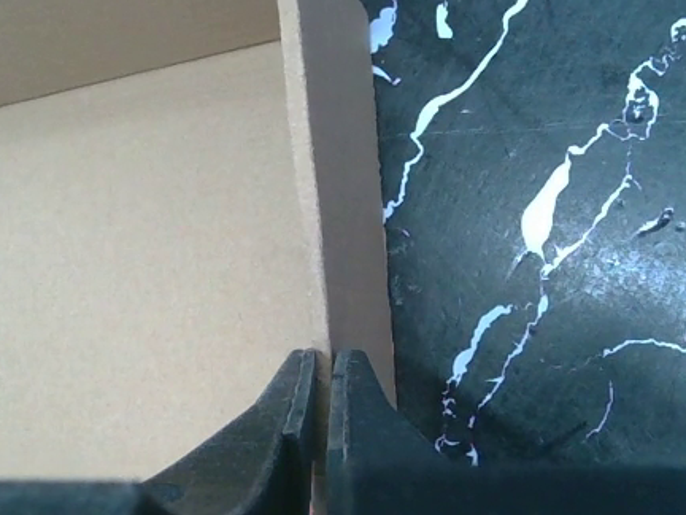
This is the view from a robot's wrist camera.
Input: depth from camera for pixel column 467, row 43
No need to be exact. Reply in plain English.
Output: The camera sees pixel column 467, row 43 at a depth of 8 inches.
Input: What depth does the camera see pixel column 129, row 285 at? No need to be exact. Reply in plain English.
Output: Measured from the camera, pixel column 129, row 285 is 9 inches away.
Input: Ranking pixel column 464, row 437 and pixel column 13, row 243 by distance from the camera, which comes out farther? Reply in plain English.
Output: In this photo, of pixel column 464, row 437 and pixel column 13, row 243, the more distant one is pixel column 13, row 243.
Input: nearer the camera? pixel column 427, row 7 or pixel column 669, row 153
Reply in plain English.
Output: Between pixel column 427, row 7 and pixel column 669, row 153, the lens is nearest to pixel column 669, row 153.
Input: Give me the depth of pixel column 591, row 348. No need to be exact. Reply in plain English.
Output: The estimated depth of pixel column 591, row 348 from the camera is 7 inches.
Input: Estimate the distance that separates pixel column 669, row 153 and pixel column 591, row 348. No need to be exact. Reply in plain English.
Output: Going straight from pixel column 669, row 153 to pixel column 591, row 348 covers 2 inches.
